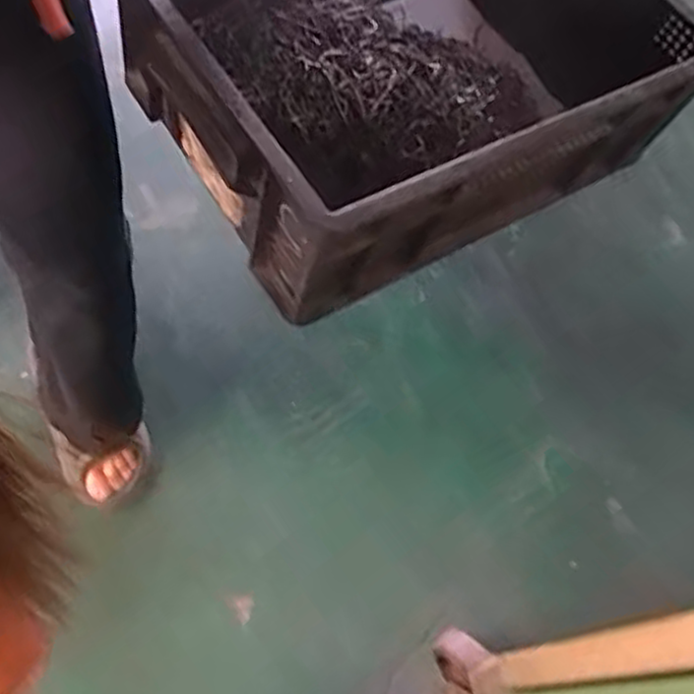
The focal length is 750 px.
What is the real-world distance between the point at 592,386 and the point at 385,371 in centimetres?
31.3

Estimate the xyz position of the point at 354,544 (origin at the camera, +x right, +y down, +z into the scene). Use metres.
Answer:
(0.008, 0.252, 0.983)

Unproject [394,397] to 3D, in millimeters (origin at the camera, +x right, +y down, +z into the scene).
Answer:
(63, 68, 1044)

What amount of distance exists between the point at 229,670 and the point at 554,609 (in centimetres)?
40.4

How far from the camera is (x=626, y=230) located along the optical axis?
4.190 feet

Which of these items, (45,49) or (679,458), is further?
(679,458)

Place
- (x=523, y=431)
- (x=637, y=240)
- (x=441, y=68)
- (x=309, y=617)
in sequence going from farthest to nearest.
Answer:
(x=637, y=240)
(x=523, y=431)
(x=309, y=617)
(x=441, y=68)

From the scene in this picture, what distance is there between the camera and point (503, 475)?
3.420 ft

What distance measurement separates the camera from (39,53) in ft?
1.697

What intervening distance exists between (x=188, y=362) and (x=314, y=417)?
0.622 feet

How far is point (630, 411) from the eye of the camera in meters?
1.131

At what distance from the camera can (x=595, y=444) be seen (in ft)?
3.599

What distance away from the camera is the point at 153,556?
984 millimetres

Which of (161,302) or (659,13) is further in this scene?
(161,302)

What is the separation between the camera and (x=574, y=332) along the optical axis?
3.833 ft

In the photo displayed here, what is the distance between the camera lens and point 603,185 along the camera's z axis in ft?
4.263

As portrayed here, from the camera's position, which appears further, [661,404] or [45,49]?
[661,404]

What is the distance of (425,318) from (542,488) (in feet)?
0.929

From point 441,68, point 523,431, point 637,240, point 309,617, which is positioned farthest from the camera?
point 637,240

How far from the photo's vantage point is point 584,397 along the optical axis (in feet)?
3.689

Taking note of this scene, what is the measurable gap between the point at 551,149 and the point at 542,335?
2.344 ft

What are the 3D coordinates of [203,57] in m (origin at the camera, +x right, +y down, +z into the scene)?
(-0.080, -0.161, 0.405)

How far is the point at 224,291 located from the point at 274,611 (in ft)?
1.425
